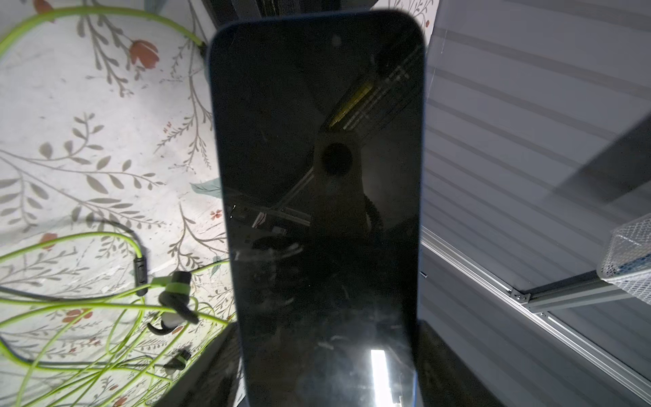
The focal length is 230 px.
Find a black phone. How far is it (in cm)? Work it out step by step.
Position in the image: (333, 199)
Edge pixels: (225, 208), (419, 208)
Span in the image = 419 - 225 = 194 px
Actual span ≈ 6.4 cm
Depth = focal length × actual span / span in the image = 230 × 6.4 / 194 = 7.6 cm
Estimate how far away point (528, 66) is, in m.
0.32
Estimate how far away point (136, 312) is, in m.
0.18
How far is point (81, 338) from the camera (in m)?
0.16
